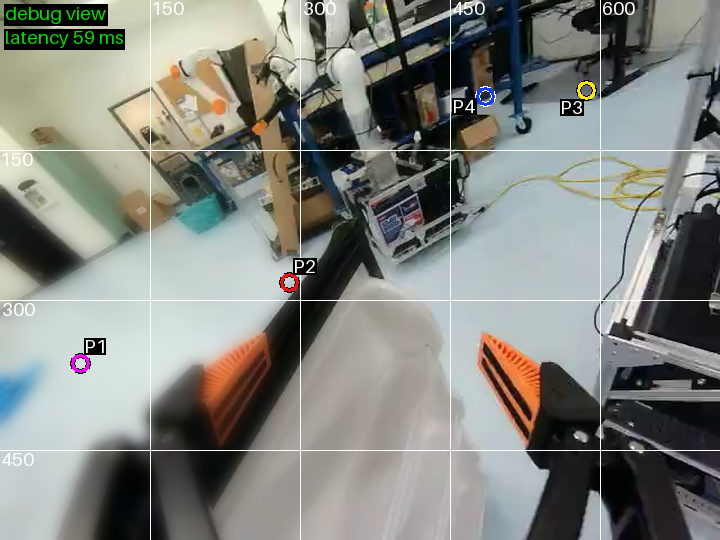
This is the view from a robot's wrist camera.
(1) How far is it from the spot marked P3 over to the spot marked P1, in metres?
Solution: 5.05
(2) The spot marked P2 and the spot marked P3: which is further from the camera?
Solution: spot marked P3
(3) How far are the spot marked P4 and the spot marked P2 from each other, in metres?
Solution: 2.12
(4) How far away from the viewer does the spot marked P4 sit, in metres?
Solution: 2.13
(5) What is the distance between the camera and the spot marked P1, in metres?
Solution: 2.07
